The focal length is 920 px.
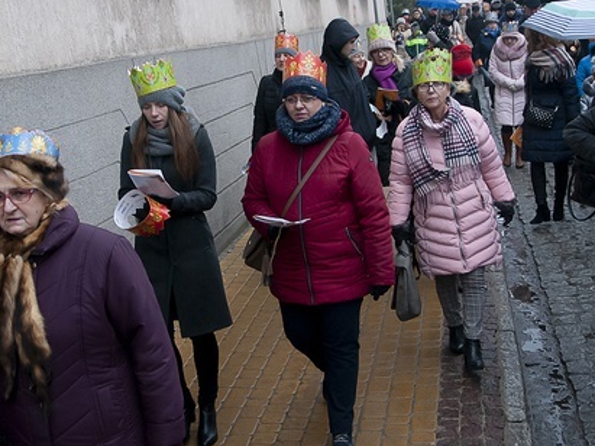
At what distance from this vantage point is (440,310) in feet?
21.1

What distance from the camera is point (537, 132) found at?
27.4 feet

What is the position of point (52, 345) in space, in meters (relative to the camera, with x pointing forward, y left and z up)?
(2.64, 0.70, -0.35)

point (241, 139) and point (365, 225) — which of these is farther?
point (241, 139)

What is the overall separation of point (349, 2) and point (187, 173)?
49.9 feet

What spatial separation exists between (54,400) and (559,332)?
413cm

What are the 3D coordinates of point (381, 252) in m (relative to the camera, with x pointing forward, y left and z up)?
(4.14, -0.38, -0.13)

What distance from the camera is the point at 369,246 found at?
4.15 metres

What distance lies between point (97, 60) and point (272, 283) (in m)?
2.60

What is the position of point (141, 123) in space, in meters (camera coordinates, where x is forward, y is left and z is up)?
(4.43, 0.76, 0.48)

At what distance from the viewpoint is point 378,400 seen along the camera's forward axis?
5.05 m

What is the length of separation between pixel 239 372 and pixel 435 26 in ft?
80.4

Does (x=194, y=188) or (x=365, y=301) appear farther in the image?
(x=365, y=301)

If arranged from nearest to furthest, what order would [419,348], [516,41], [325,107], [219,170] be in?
[325,107] → [419,348] → [219,170] → [516,41]

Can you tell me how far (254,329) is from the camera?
6386 millimetres

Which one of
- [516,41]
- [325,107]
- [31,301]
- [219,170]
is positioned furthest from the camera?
[516,41]

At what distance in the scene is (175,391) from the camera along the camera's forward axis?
2.77 meters

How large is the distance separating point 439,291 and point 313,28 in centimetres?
948

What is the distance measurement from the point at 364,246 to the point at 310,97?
72 centimetres

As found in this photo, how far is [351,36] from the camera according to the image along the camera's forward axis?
671cm

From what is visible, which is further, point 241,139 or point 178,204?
point 241,139

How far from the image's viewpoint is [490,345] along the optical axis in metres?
5.72

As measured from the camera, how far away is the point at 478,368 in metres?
5.25
